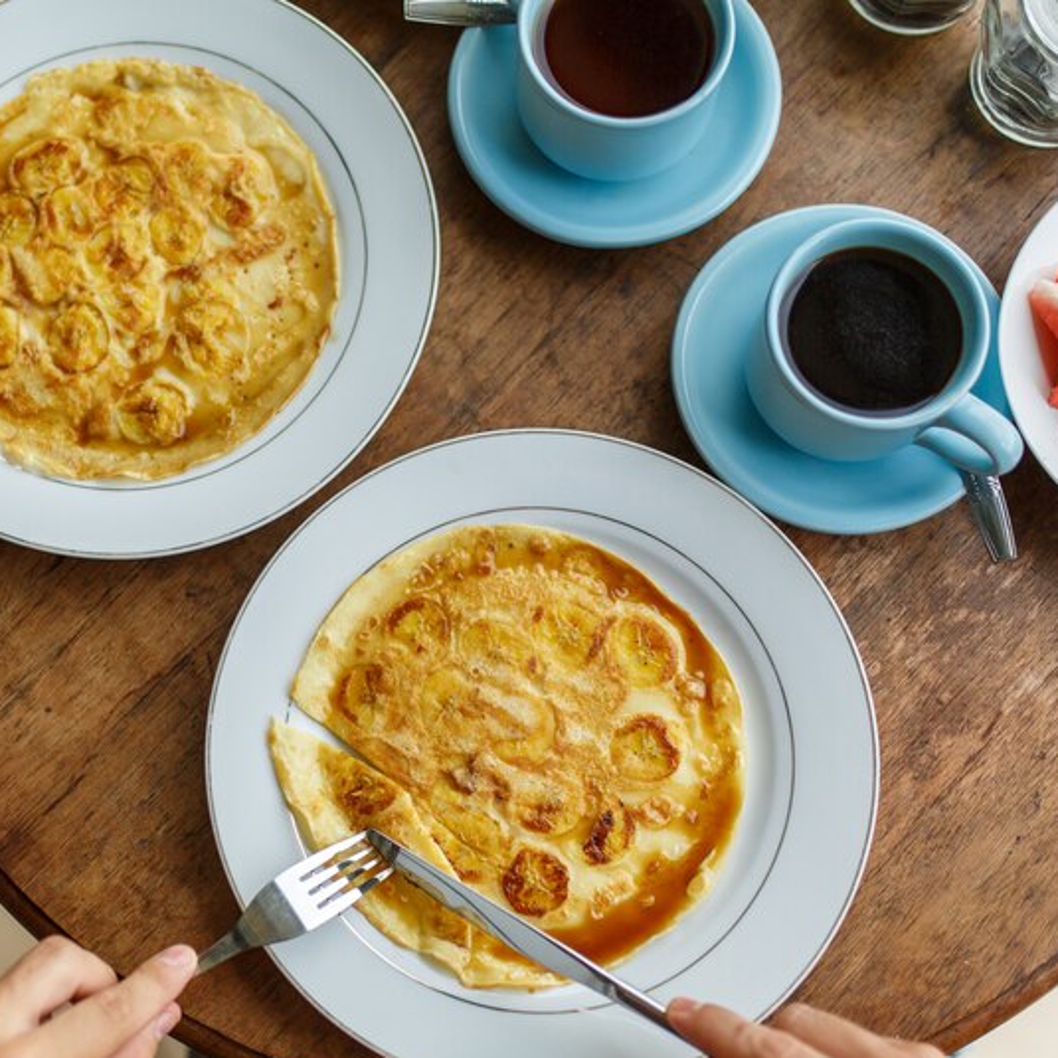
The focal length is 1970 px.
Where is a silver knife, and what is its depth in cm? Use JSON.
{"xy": [517, 930], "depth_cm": 76.1}
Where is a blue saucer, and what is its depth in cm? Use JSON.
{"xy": [742, 424], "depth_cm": 82.0}
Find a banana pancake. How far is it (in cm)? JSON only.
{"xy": [534, 732], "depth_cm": 81.2}
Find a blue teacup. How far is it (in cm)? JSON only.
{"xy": [879, 428], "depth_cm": 76.8}
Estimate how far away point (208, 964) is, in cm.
77.3
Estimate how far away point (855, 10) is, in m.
0.858
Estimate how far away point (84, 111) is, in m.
0.827
